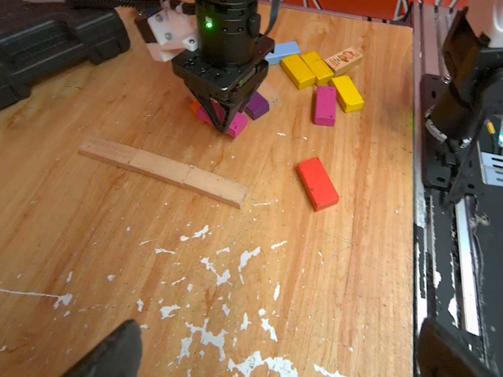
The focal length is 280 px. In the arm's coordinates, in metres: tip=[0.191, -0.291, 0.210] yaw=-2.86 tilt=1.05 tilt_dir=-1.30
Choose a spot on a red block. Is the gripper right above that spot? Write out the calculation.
Red block: at (317, 183)
Going straight down, the gripper lands at: (279, 355)
Gap right in the image: about 0.047 m
Gap up in the image: about 0.167 m
Image right, in the arm's axes = (cos(yaw), sin(yaw)) = (cos(-2.86), sin(-2.86)) = (-0.961, -0.278)
Image up, in the arm's axes = (-sin(yaw), cos(yaw)) = (0.278, -0.961)
Move = gap right * image right + gap up * image up = 0.047 * (-0.961, -0.278) + 0.167 * (0.278, -0.961) = (0.001, -0.174) m
Target = tip + move = (0.191, -0.291) + (0.001, -0.174) = (0.192, -0.465) m
Length of the move = sqrt(0.001^2 + (-0.174)^2) = 0.174 m
Lined up (within 0.02 m)? 0.174 >= 0.02, so no
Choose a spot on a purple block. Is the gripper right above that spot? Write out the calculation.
Purple block: at (325, 107)
Going straight down, the gripper lands at: (279, 355)
Gap right in the image: about 0.069 m
Gap up in the image: about 0.284 m
Image right, in the arm's axes = (cos(yaw), sin(yaw)) = (cos(-2.86), sin(-2.86)) = (-0.961, -0.278)
Image up, in the arm's axes = (-sin(yaw), cos(yaw)) = (0.278, -0.961)
Move = gap right * image right + gap up * image up = 0.069 * (-0.961, -0.278) + 0.284 * (0.278, -0.961) = (0.013, -0.292) m
Target = tip + move = (0.191, -0.291) + (0.013, -0.292) = (0.204, -0.583) m
Length of the move = sqrt(0.013^2 + (-0.292)^2) = 0.292 m
Lined up (within 0.02 m)? 0.292 >= 0.02, so no
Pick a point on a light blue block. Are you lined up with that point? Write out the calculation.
Light blue block: at (284, 49)
Going straight down, the gripper lands at: (279, 355)
Gap right in the image: about 0.012 m
Gap up in the image: about 0.407 m
Image right, in the arm's axes = (cos(yaw), sin(yaw)) = (cos(-2.86), sin(-2.86)) = (-0.961, -0.278)
Image up, in the arm's axes = (-sin(yaw), cos(yaw)) = (0.278, -0.961)
Move = gap right * image right + gap up * image up = 0.012 * (-0.961, -0.278) + 0.407 * (0.278, -0.961) = (0.102, -0.394) m
Target = tip + move = (0.191, -0.291) + (0.102, -0.394) = (0.293, -0.685) m
Length of the move = sqrt(0.102^2 + (-0.394)^2) = 0.407 m
Lined up (within 0.02 m)? 0.407 >= 0.02, so no
